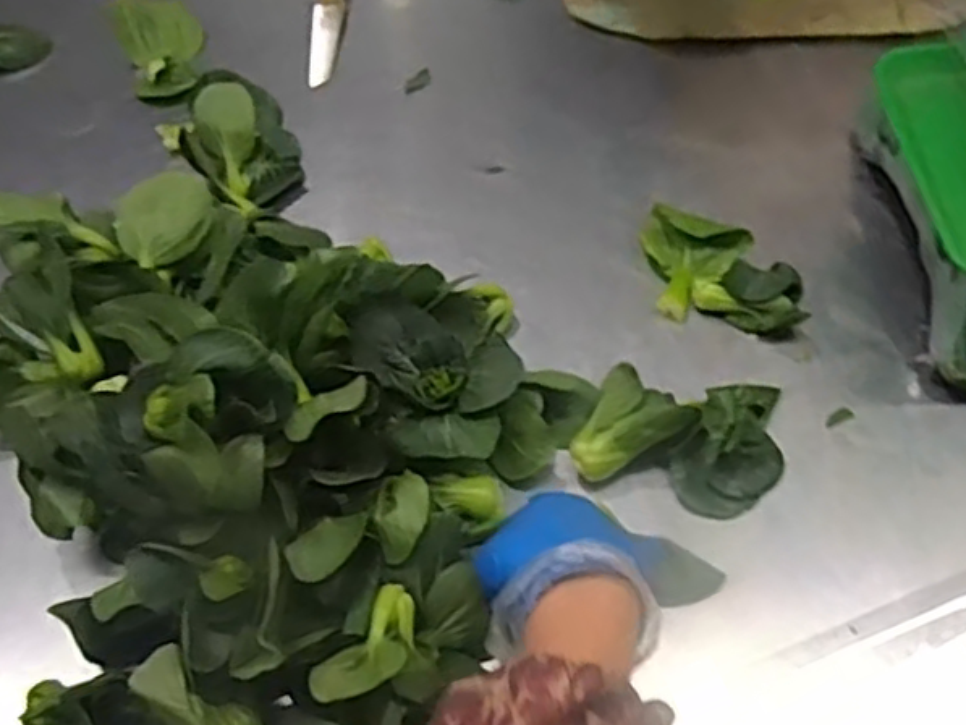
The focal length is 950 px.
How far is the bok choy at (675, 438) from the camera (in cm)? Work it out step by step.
Opposite edges: (568, 438), (783, 473)
Physical span ≈ 14.2 cm
Apparent span = √((783 − 568)² + (473 − 438)²) = 218 px
Depth = focal length × physical span ÷ apparent span = 950 × 14.2 ÷ 218 = 61.9 cm
